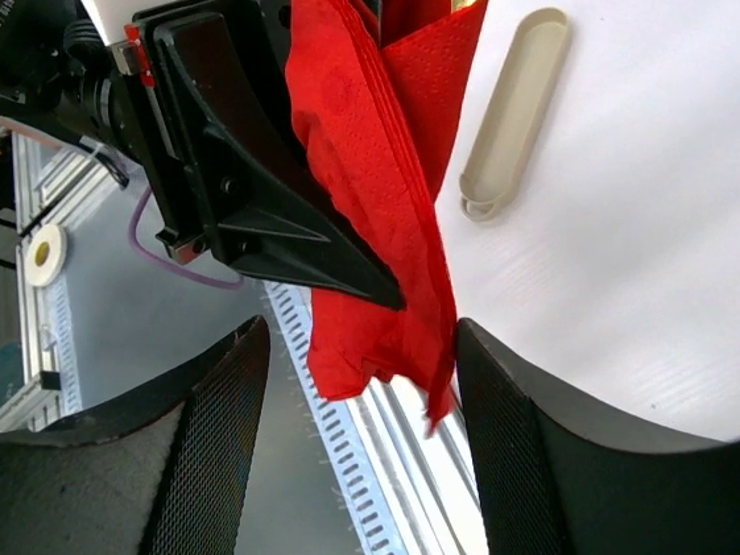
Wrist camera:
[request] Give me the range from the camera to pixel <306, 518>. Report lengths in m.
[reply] 0.486 meters.
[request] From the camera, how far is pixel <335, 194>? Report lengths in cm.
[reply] 18.1 centimeters.
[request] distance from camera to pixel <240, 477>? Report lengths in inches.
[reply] 4.6 inches.
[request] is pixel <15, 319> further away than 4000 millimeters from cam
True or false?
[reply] False.
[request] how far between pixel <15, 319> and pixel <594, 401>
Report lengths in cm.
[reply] 290.5 centimeters.
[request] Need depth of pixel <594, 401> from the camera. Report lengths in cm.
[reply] 8.8 centimeters.
